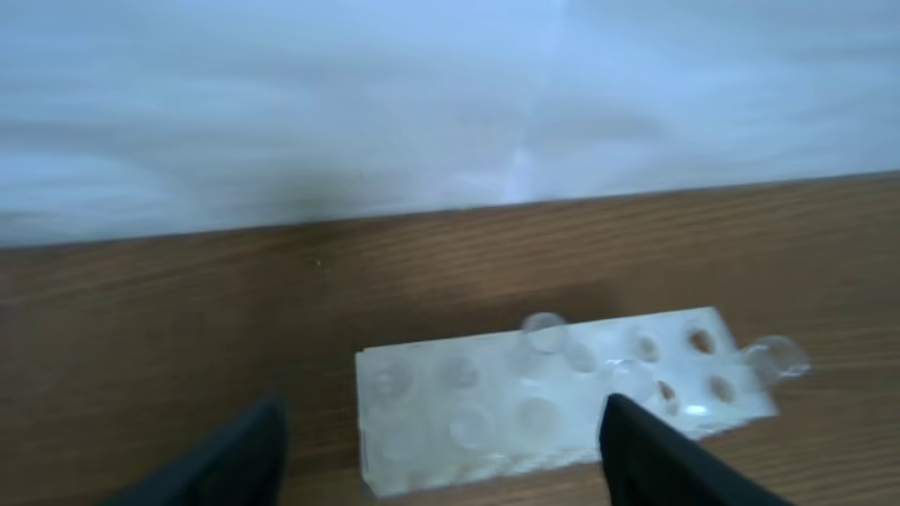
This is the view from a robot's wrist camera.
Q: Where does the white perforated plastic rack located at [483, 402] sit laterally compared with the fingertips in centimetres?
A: right by 1.5
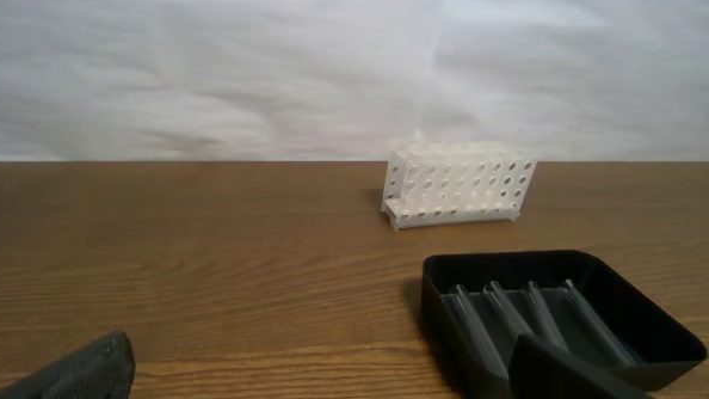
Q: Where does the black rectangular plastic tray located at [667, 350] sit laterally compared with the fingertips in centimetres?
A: right by 27.2
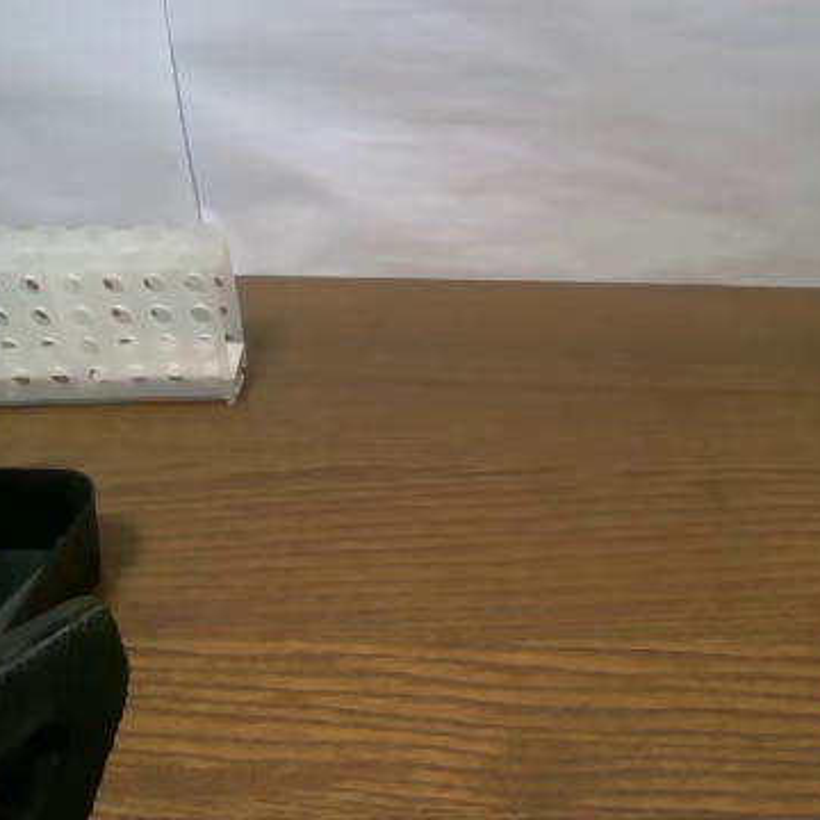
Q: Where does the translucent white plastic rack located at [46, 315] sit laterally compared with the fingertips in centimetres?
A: left by 27.0
